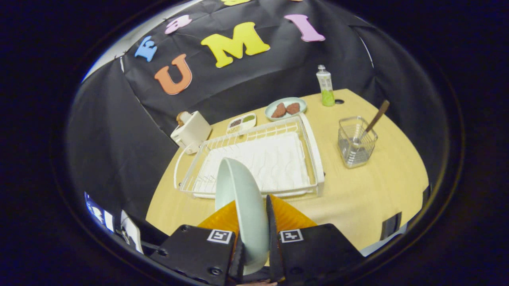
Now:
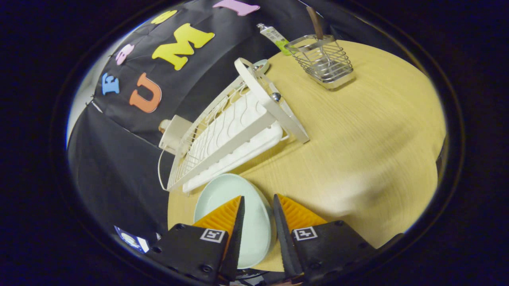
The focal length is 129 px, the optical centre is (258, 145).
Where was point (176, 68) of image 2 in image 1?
[217, 65]
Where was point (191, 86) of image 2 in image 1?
[223, 90]
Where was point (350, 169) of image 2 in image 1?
[336, 217]
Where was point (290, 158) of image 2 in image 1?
[306, 203]
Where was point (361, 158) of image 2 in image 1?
[343, 213]
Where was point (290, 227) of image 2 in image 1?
on the gripper
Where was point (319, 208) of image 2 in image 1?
hidden
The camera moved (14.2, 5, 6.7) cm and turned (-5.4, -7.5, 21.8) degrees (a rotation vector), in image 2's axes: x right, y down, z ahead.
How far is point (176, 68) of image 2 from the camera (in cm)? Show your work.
Match in image 1: (217, 65)
Lens distortion: too large to triangulate
Estimated depth: about 51.5 cm
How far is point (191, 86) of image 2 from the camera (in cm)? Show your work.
Match in image 1: (223, 90)
Lens distortion: too large to triangulate
Estimated depth: about 64.4 cm
